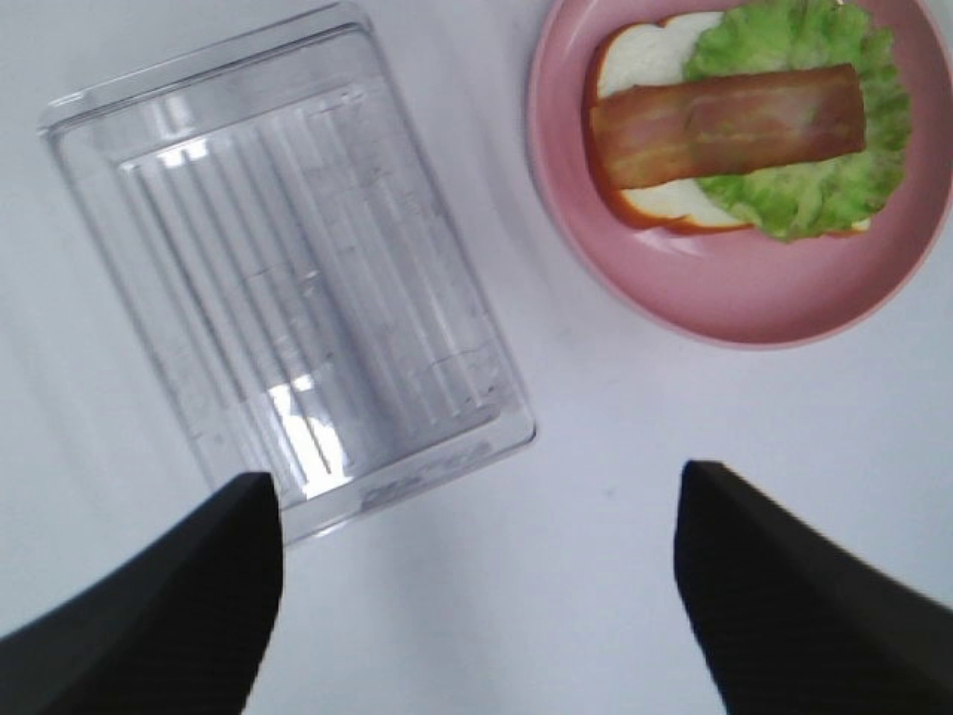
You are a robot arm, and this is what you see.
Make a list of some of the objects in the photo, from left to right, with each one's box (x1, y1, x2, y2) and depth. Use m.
- clear plastic tray: [40, 4, 533, 542], 0.338 m
- pink plate: [527, 0, 953, 346], 0.364 m
- white bread slice: [587, 12, 748, 234], 0.338 m
- bacon strip: [590, 64, 865, 189], 0.331 m
- green lettuce leaf: [683, 0, 911, 241], 0.343 m

